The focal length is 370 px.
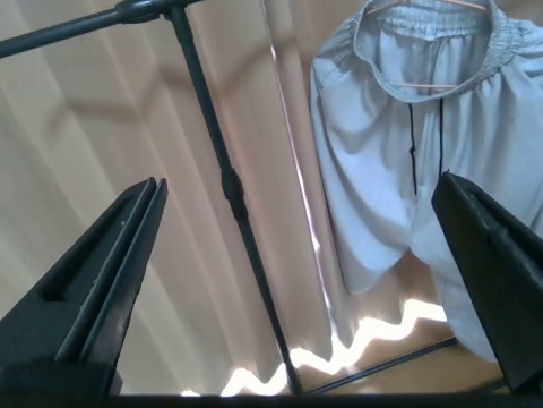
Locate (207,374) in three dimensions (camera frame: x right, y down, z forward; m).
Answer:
(-0.188, 0.498, 1.069)

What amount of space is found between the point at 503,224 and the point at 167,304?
2.871 ft

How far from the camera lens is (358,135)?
2.410ft

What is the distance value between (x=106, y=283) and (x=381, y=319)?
1215 millimetres

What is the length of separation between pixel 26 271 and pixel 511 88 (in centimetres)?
91.6

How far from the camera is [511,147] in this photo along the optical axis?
1.618 ft

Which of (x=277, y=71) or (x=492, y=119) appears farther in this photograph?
(x=277, y=71)

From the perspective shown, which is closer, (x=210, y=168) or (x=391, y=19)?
(x=391, y=19)

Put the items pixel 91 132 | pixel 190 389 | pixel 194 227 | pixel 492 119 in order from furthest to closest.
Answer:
pixel 190 389
pixel 194 227
pixel 91 132
pixel 492 119

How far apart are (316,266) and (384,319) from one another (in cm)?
38.3

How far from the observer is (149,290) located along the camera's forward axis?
2.905 feet

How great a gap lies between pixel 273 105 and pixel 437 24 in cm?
32.6

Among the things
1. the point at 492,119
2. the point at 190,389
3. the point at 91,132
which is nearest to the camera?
the point at 492,119

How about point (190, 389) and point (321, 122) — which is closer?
point (321, 122)

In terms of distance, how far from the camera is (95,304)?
98mm

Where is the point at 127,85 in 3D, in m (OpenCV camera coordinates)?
(-0.278, -0.228, 0.704)

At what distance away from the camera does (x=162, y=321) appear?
37.17 inches

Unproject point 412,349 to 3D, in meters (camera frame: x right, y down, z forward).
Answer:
(0.440, 0.456, 1.143)

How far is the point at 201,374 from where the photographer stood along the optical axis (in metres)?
1.06

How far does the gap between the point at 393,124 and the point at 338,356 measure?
82.9cm

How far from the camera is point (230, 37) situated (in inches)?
27.29

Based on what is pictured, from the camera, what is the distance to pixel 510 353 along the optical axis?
11.1 cm

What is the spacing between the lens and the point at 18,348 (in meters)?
0.09
